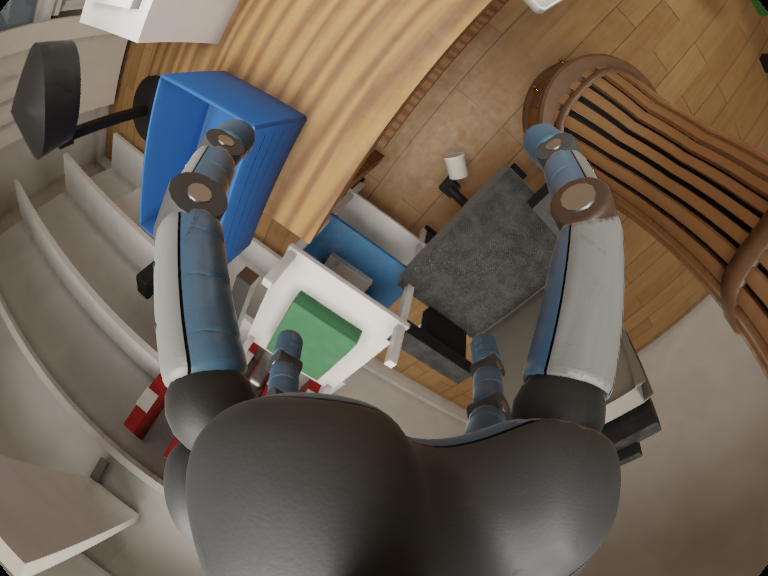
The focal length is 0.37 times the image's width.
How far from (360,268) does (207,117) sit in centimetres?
70.4

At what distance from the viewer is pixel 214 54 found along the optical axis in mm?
404

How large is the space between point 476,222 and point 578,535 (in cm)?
81.3

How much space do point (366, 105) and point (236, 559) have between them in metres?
0.56

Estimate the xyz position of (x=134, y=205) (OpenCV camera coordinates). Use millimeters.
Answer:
(-1606, -531, 1284)

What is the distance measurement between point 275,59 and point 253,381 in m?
1.21

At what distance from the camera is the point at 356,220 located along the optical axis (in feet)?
3.90

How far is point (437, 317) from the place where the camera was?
96.5 centimetres

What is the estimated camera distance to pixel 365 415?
3.5 cm

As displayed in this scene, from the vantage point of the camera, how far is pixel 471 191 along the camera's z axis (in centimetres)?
120.9

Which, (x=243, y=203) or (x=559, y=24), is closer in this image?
(x=243, y=203)

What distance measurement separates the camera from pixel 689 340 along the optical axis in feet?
3.62

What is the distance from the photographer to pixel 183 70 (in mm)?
427

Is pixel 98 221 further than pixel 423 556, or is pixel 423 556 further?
pixel 98 221

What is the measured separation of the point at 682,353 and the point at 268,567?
91.87 inches

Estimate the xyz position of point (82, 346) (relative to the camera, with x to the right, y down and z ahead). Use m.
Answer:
(-1.506, 0.292, 0.826)

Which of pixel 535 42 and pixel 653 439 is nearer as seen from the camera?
pixel 535 42

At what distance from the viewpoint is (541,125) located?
10.8 centimetres

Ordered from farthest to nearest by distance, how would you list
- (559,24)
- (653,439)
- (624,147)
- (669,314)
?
(669,314) > (653,439) > (559,24) > (624,147)

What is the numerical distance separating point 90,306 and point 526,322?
1844 mm

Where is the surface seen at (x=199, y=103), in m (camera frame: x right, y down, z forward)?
(-0.403, -0.403, 0.439)

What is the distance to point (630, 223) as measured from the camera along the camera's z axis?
105.4cm

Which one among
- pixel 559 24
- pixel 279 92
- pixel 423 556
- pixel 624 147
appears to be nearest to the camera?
pixel 423 556
